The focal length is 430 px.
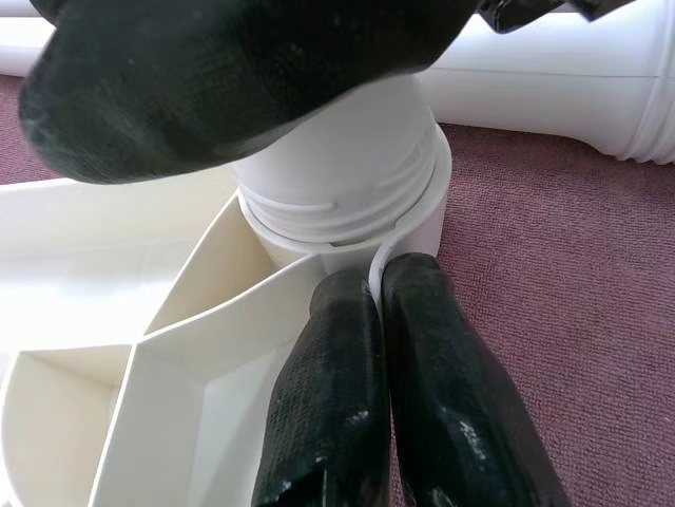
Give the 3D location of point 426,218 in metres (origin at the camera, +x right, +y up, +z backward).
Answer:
(0.019, 0.008, -0.097)

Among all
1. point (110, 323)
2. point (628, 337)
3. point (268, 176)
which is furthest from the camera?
point (110, 323)

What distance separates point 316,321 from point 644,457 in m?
0.087

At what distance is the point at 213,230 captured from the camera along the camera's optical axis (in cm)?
12.0

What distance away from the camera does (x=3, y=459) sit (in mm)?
106

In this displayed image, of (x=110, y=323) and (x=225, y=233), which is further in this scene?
(x=110, y=323)

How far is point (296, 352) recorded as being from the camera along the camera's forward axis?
6.8 cm

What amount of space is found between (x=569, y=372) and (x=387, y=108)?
8.3cm

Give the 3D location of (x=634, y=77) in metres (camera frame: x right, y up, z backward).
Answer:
(0.079, 0.048, -0.115)

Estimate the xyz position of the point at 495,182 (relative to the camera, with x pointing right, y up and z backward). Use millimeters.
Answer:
(52, 24, -145)

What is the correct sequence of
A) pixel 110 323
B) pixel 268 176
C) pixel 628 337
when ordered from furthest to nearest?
pixel 110 323 > pixel 628 337 > pixel 268 176

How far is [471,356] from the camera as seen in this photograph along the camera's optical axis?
0.061m

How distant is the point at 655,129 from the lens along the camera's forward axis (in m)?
0.124

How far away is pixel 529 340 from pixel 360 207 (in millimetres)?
64

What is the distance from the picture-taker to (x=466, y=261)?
5.15 inches

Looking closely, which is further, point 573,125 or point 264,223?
point 573,125

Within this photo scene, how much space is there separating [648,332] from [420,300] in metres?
0.081

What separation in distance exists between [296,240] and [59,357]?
8.5cm

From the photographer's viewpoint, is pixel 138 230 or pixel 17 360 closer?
pixel 17 360

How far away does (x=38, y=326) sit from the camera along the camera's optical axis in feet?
0.572

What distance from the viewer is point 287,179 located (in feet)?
0.277

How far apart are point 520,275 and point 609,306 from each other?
24 mm

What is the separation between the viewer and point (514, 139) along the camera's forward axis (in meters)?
0.154
